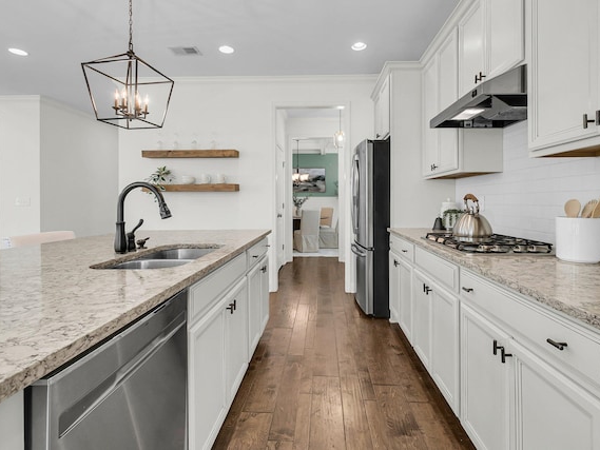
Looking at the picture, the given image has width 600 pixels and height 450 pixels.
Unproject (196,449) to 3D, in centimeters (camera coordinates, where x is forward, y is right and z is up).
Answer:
(139, -38, -82)

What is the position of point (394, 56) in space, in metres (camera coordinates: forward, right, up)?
(4.03, 1.02, 1.81)

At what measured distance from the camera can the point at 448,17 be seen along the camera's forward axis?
2870 millimetres

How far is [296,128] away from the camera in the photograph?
7.13m

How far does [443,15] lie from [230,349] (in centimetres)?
310

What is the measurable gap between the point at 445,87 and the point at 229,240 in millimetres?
1979

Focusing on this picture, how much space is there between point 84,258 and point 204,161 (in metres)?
3.29

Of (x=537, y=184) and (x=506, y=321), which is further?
(x=537, y=184)

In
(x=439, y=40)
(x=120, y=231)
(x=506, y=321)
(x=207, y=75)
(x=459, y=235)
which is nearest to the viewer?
(x=506, y=321)

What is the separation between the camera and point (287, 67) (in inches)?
172

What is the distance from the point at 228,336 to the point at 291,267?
4.67m

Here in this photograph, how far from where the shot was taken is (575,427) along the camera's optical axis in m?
0.93

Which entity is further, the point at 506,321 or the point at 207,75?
the point at 207,75

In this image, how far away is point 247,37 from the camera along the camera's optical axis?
3.59 metres

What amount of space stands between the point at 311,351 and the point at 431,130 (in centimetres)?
210

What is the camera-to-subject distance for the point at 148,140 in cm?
481

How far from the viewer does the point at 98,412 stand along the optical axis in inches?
31.3

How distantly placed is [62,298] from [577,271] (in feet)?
5.39

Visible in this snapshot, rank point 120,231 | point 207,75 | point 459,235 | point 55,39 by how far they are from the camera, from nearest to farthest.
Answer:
point 120,231 → point 459,235 → point 55,39 → point 207,75

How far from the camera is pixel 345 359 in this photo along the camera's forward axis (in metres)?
2.68

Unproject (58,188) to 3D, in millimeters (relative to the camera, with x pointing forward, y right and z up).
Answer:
(6301, -3966, 607)

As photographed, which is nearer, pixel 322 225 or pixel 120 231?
pixel 120 231

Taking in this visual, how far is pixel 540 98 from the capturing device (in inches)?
64.0
